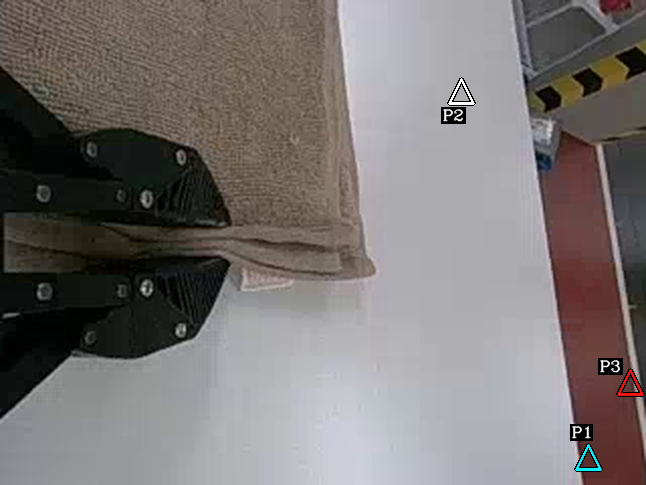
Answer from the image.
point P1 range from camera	6.2 feet
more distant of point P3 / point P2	Point P3
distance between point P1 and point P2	7.2 feet
